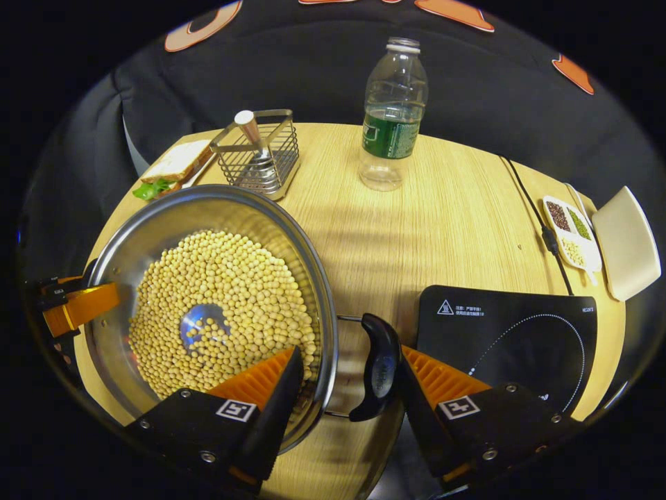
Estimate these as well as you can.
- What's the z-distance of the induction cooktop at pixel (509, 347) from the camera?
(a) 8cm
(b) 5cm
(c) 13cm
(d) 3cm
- c
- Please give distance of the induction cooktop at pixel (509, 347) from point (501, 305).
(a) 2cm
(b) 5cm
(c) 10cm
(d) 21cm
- b
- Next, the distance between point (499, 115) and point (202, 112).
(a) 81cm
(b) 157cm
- a
